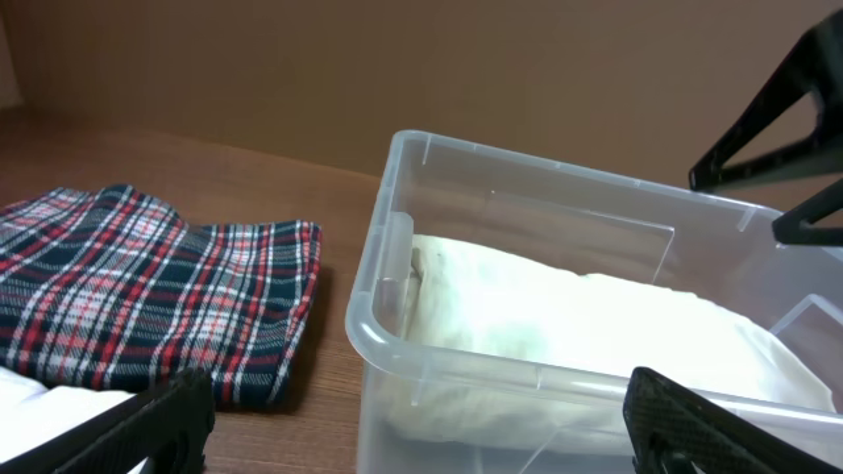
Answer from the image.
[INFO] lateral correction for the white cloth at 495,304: right
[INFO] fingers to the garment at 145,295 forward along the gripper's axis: 0.158 meters
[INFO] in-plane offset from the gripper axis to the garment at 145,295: left by 0.179 meters, then down by 0.081 meters
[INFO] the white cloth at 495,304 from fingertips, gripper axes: right by 0.055 meters, then down by 0.113 meters, then forward by 0.194 meters
